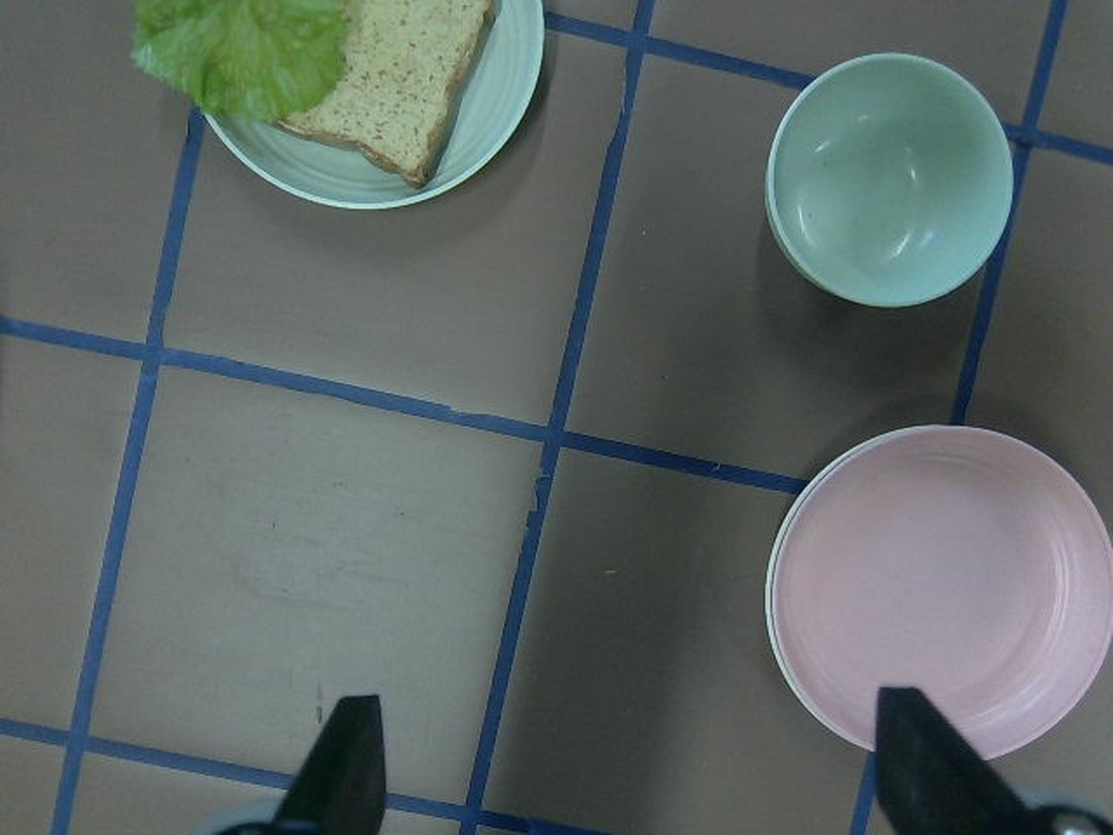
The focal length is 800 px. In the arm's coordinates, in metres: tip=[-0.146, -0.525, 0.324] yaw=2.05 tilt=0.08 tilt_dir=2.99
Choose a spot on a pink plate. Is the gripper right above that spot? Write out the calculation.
Pink plate: pixel (941, 564)
Where the gripper would land: (558, 492)
Error right in the picture ~ 0.235 m
Error up in the picture ~ -0.049 m
Picture right, in the arm's axes = (cos(yaw), sin(yaw)) = (cos(2.05), sin(2.05)) = (-0.461, 0.887)
Picture up, in the arm's axes = (-sin(yaw), cos(yaw)) = (-0.887, -0.461)
Move = error right * picture right + error up * picture up = 0.235 * (-0.461, 0.887) + (-0.049) * (-0.887, -0.461) = (-0.065, 0.231) m
Goal = tip + move = (-0.146, -0.525) + (-0.065, 0.231) = (-0.211, -0.294) m
Length of the move = sqrt((-0.065)**2 + 0.231**2) = 0.240 m
Lined up (within 0.02 m)? 0.240 >= 0.02, so no
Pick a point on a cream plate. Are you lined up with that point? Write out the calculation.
Cream plate: pixel (326, 174)
Where the gripper would land: (558, 492)
Error right in the picture ~ -0.133 m
Error up in the picture ~ 0.187 m
Picture right, in the arm's axes = (cos(yaw), sin(yaw)) = (cos(2.05), sin(2.05)) = (-0.461, 0.887)
Picture up, in the arm's axes = (-sin(yaw), cos(yaw)) = (-0.887, -0.461)
Move = error right * picture right + error up * picture up = -0.133 * (-0.461, 0.887) + 0.187 * (-0.887, -0.461) = (-0.105, -0.204) m
Goal = tip + move = (-0.146, -0.525) + (-0.105, -0.204) = (-0.251, -0.729) m
Length of the move = sqrt((-0.105)**2 + (-0.204)**2) = 0.229 m
Lined up (within 0.02 m)? 0.229 >= 0.02, so no
